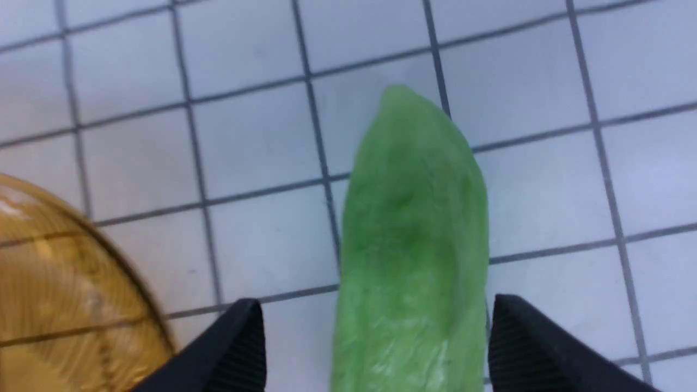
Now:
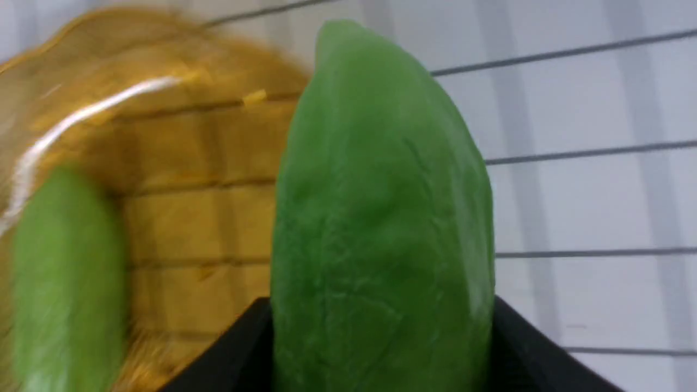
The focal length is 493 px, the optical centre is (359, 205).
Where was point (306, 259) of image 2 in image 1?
moved
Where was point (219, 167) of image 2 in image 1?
[4, 320]
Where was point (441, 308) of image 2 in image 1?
moved
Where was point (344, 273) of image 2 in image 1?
moved
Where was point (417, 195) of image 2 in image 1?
moved
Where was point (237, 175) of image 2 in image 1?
[26, 328]
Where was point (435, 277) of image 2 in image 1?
moved
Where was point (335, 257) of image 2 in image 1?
moved
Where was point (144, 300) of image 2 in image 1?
out of view
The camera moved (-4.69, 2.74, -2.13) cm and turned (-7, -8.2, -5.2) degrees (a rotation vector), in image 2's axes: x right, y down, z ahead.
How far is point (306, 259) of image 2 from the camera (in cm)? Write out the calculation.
In image 1: it moved, so can't triangulate
Depth ≈ 8.5 cm
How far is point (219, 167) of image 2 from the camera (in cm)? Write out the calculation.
In image 1: (4, 320)
Lens distortion: small
With the camera's turn undone = (4, 320) rotated by (7, 8.2, 5.2) degrees = (101, 225)
Parallax in x = 101 - 219 = -118 px
Pixels from centre = 101 - 359 = -258 px
Depth = (focal length × move right - pixels from centre × move ahead) / parallax = (493 × (-4.69) - (-258) × (-2.13)) / (-118) = (-2312.17 - 549.54) / (-118) = -2861.71 / (-118) = 24.3 cm
